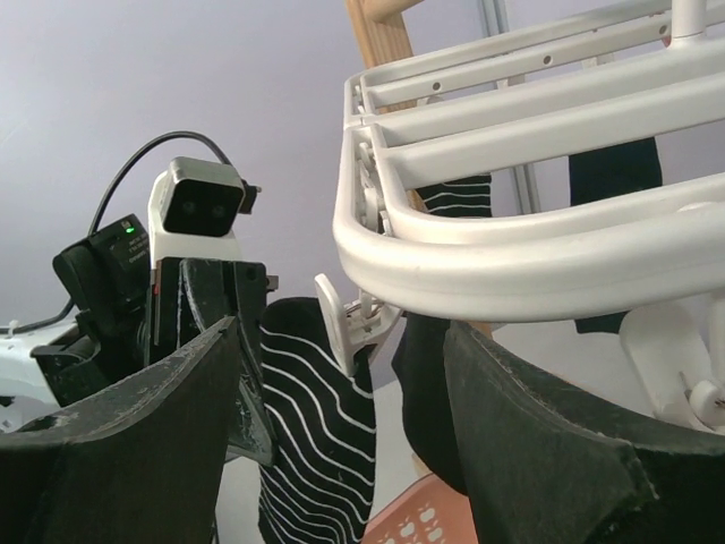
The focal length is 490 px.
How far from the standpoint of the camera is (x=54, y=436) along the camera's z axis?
6.2 centimetres

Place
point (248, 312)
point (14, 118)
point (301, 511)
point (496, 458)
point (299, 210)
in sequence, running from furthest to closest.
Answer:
point (299, 210)
point (14, 118)
point (248, 312)
point (301, 511)
point (496, 458)

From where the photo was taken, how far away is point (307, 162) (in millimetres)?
794

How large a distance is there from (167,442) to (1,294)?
77.7cm

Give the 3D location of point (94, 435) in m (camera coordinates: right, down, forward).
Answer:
(-0.036, 0.022, 0.064)

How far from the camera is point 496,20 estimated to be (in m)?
0.82

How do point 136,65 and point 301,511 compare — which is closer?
point 301,511

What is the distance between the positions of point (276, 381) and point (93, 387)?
9.05 inches

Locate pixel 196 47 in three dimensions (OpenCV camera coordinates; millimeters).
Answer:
(-239, -323, 692)

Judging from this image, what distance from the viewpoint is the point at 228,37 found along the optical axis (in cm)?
70.3

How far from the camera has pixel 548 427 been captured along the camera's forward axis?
0.244ft

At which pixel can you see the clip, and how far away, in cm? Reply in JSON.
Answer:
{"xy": [349, 323], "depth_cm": 15.8}

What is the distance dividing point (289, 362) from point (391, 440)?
23.35 inches

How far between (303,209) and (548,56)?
0.53 m

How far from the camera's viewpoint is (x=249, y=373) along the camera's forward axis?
244 millimetres

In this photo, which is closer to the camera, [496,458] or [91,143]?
[496,458]

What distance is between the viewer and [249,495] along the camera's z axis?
0.71 meters

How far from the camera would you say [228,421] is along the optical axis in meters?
0.13
